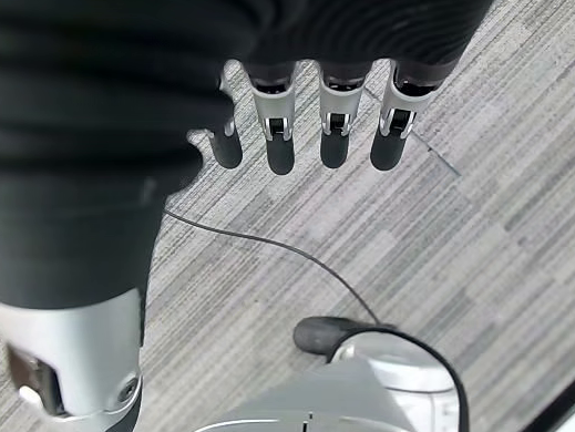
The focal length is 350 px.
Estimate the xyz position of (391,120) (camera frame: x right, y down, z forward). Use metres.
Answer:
(0.045, -0.041, 0.159)

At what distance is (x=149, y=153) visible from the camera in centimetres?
6.0

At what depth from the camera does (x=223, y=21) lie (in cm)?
6.0

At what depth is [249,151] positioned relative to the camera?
0.65m

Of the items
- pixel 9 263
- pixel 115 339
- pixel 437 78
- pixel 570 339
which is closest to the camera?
pixel 9 263

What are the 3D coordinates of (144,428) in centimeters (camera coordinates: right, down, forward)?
(-26.3, 39.0, 59.9)

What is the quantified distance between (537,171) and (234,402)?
2.133 feet

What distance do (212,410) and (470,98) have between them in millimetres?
706

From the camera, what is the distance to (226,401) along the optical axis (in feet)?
1.96

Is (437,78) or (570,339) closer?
(437,78)

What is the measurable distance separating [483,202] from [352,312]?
0.939 ft

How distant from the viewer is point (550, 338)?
58.7 centimetres

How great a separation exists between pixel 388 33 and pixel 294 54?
0.02m

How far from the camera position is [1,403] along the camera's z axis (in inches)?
24.26

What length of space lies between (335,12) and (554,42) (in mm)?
747

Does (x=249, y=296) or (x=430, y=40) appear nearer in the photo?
(x=430, y=40)

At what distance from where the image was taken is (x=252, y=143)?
25.68 inches

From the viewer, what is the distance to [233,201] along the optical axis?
0.64 m

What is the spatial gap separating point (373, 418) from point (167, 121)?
0.19 meters

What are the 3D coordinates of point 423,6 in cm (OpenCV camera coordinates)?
(2.6, -4.0, 7.3)

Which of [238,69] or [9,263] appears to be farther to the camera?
[238,69]

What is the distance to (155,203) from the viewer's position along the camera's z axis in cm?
6.7

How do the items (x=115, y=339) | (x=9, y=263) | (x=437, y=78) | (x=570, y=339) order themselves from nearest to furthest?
1. (x=9, y=263)
2. (x=115, y=339)
3. (x=437, y=78)
4. (x=570, y=339)
